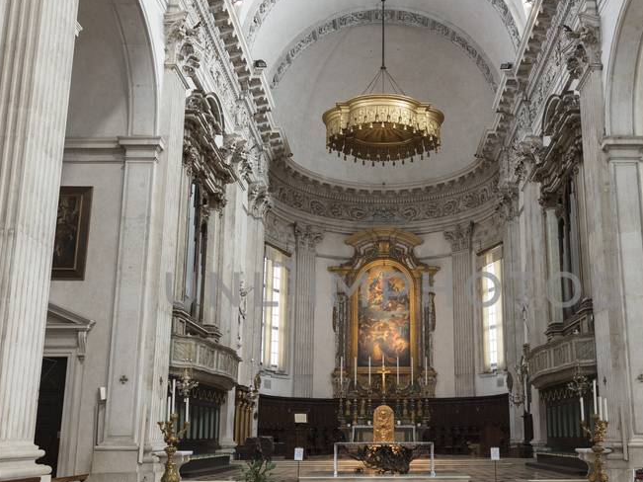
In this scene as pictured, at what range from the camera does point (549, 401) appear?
1708cm

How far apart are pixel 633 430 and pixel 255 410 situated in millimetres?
12222

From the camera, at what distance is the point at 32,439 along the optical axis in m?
7.83

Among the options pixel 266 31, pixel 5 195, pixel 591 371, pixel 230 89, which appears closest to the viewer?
pixel 5 195

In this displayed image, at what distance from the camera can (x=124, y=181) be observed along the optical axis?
42.8ft

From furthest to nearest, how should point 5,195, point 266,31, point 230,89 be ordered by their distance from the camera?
point 266,31
point 230,89
point 5,195

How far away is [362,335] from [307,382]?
7.91ft

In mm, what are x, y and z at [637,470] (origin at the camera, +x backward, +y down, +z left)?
(-9977, 3222, -4436)

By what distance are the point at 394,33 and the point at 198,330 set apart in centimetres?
1488

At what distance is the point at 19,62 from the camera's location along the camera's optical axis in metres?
8.32

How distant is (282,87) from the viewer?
26.1m

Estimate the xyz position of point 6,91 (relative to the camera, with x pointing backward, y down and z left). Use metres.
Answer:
(-8.21, -1.52, 3.21)

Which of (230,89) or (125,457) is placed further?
(230,89)

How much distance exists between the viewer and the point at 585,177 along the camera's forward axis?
1351 cm

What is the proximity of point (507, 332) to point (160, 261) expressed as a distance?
1222 centimetres

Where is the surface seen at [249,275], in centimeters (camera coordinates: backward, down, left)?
(-2144, 101, 195)

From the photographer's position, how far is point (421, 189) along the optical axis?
86.1 ft

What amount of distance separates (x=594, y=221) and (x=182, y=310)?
306 inches

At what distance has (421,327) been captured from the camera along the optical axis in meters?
25.0

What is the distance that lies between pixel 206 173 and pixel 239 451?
7197 millimetres

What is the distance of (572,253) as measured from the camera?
50.2 feet

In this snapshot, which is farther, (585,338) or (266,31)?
(266,31)

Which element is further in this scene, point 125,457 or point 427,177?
point 427,177
